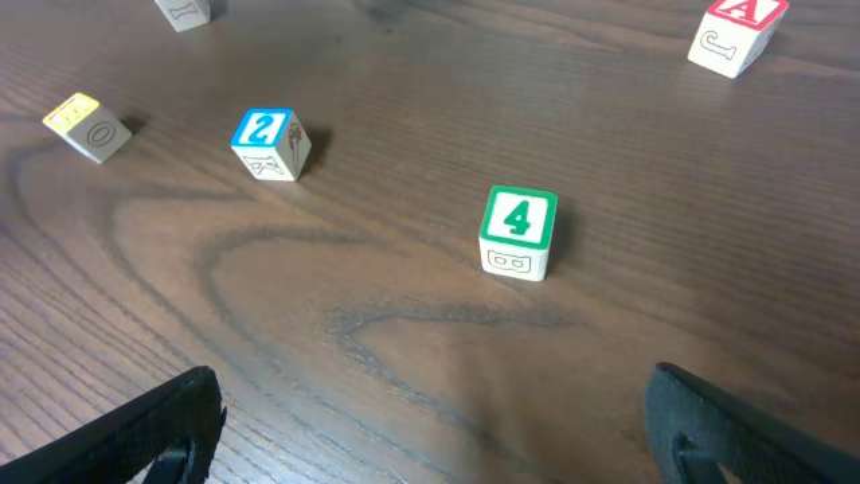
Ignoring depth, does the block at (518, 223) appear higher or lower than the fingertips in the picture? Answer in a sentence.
The block at (518, 223) is higher in the picture.
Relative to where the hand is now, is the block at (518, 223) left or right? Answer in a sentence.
To bring the tool in line with the block at (518, 223), nudge it right.
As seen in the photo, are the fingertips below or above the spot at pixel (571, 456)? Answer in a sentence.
In the photo, the fingertips are above the spot at pixel (571, 456).
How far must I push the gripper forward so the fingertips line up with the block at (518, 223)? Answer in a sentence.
Along where the gripper points, the separation between its tips and the block at (518, 223) is 10.1 centimeters.
